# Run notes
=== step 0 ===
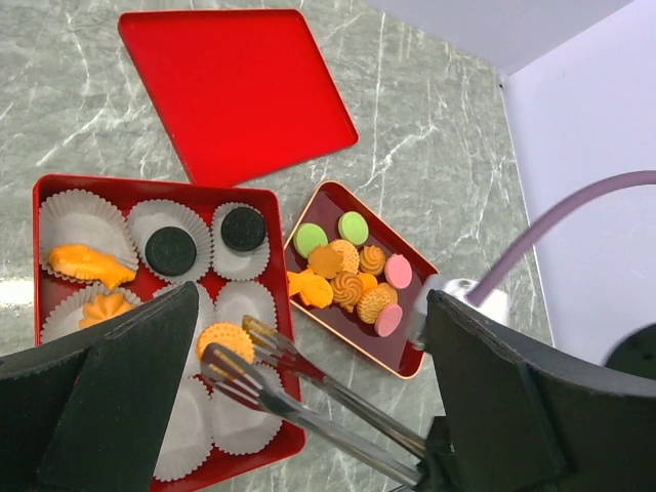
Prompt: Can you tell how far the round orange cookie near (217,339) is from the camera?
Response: 0.300 metres

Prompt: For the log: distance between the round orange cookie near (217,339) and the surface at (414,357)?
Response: 0.306 metres

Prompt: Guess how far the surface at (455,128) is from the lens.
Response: 0.713 metres

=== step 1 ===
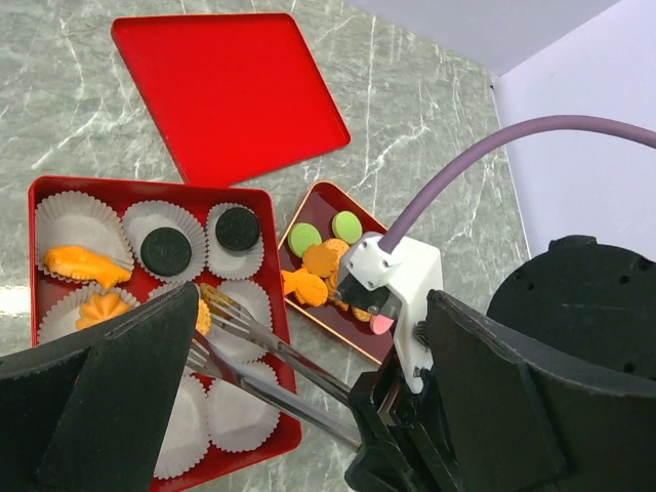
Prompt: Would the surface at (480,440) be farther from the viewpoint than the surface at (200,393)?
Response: No

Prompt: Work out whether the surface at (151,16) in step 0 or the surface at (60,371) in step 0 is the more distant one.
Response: The surface at (151,16) in step 0

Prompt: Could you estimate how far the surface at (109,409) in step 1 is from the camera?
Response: 0.091 metres

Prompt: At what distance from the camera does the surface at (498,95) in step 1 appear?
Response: 0.898 metres

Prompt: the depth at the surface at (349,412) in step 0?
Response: 0.463 metres

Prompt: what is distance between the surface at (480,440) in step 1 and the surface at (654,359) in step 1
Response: 0.064 metres

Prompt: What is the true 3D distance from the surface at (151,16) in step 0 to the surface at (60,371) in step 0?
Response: 0.465 metres

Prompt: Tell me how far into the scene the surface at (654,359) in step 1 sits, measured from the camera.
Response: 0.116 metres

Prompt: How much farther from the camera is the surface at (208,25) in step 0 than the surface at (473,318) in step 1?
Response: 0.356 metres

